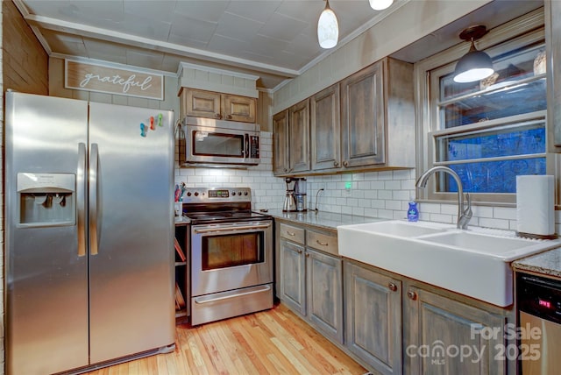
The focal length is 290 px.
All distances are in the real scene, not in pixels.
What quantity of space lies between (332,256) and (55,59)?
9.88ft

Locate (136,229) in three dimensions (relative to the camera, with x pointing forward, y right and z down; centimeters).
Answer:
(202, -101, 30)

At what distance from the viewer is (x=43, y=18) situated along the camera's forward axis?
2.08 metres

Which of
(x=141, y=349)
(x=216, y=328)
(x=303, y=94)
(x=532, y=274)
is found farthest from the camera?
(x=303, y=94)

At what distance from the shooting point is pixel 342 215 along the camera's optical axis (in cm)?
282

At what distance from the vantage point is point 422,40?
182cm

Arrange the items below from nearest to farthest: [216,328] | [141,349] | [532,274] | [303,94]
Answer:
[532,274], [141,349], [216,328], [303,94]

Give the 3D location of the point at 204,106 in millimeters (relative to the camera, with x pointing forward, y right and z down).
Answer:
(2943, -777, -830)

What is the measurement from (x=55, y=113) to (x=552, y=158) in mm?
2827

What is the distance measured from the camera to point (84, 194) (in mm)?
1850

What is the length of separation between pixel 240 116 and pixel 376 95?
153cm

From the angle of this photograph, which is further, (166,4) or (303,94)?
(303,94)

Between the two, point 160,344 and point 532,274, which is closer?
point 532,274

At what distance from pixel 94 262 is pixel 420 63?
2684 millimetres

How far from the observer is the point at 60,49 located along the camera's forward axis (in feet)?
8.34

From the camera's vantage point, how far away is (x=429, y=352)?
1.38 meters

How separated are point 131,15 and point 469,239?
269 centimetres

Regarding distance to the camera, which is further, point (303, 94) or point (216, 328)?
point (303, 94)

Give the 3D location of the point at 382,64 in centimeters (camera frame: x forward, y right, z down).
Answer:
(206, 73, -88)

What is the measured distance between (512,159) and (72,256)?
2769 millimetres

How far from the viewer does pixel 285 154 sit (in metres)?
3.26

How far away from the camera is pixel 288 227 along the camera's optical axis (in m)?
2.62

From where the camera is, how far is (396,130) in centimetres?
207
